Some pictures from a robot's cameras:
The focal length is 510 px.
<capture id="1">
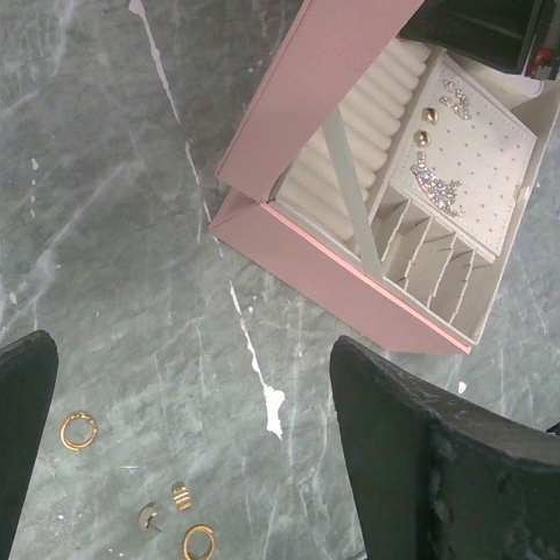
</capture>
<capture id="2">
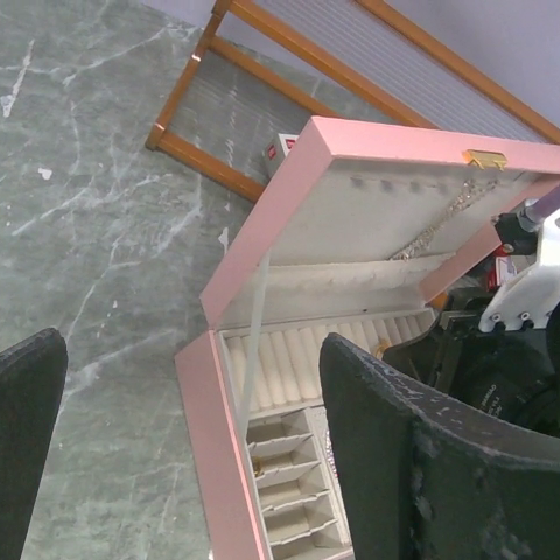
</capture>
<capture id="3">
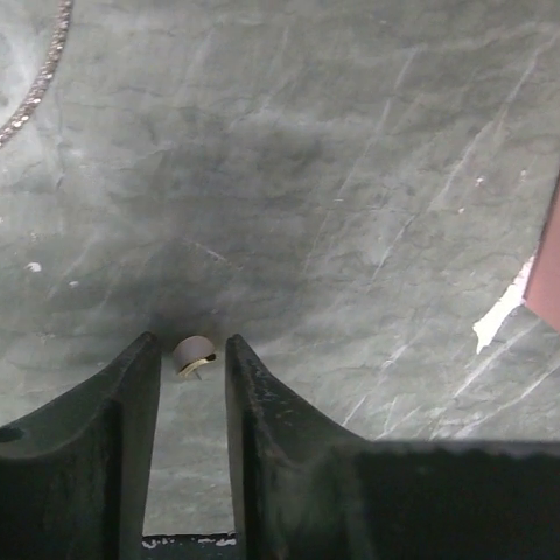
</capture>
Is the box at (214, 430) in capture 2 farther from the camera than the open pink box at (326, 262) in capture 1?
Yes
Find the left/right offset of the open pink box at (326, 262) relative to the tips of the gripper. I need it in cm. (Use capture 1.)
7.2 cm to the right
